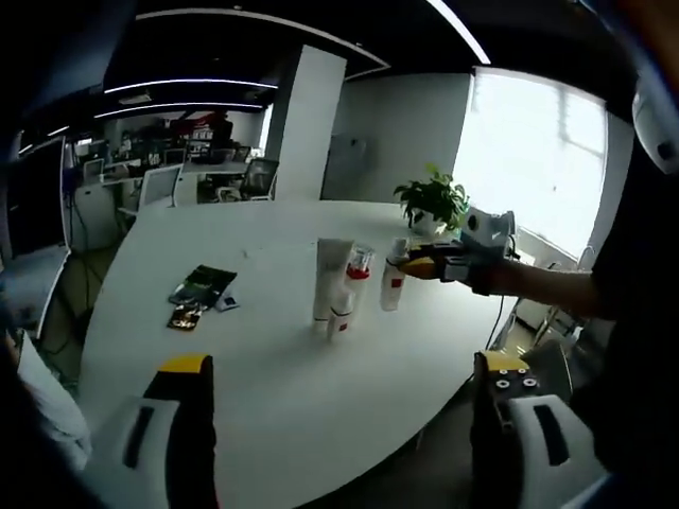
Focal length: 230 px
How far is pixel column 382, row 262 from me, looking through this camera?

Pixel column 382, row 262 sits about 724 millimeters away.

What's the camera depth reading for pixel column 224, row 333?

343 millimeters from the camera.

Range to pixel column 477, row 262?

The camera is 281 millimeters from pixel column 477, row 262.

